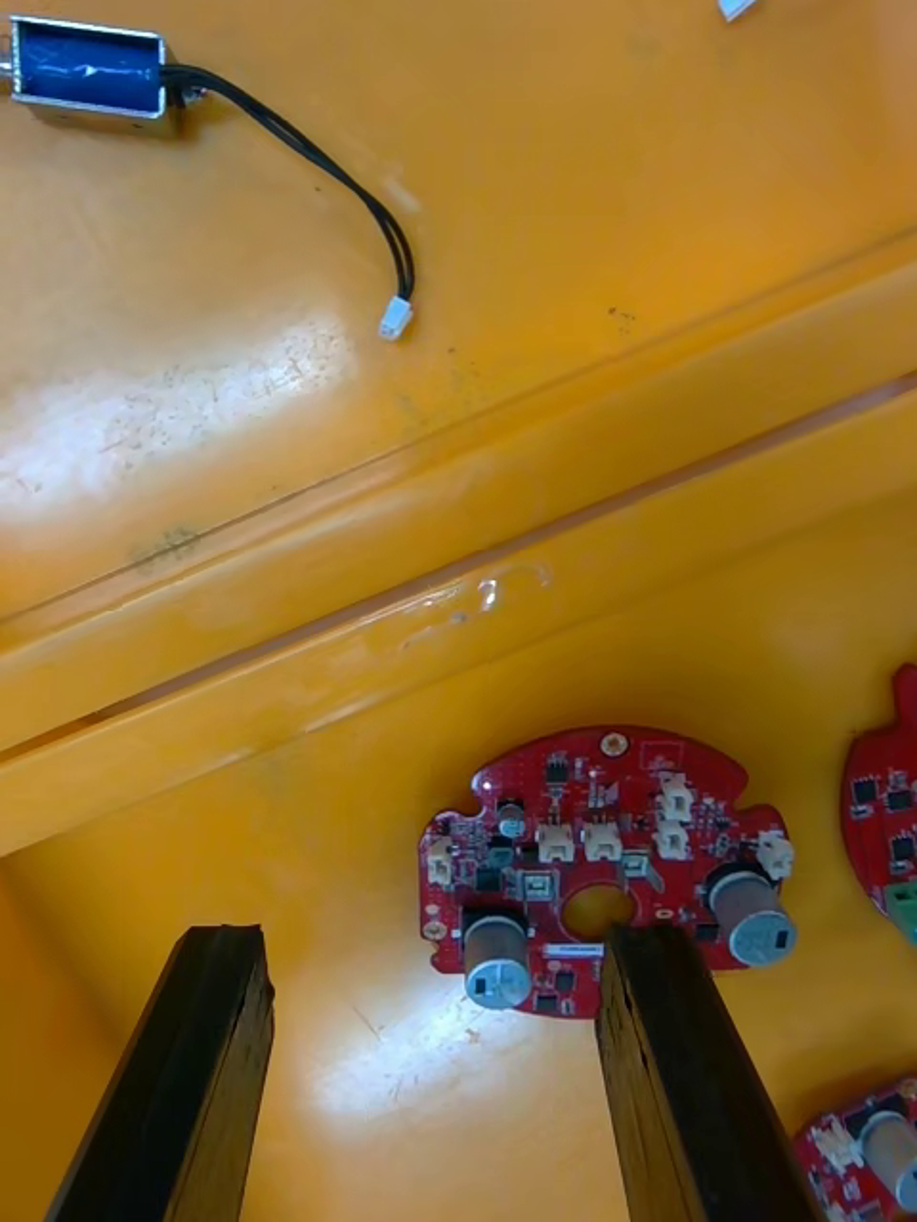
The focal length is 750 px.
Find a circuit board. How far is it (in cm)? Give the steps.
Pixel: (658, 821)
Endpoints: (421, 927), (773, 808)
Apparent size = √((773 − 421)² + (927 − 808)²) = 372 px
True size ≈ 9.4 cm
Distance = focal length × true size / apparent size = 750 × 9.4 / 372 = 19.0 cm
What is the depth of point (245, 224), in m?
0.170
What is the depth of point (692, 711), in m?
0.191
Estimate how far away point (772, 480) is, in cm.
11.7
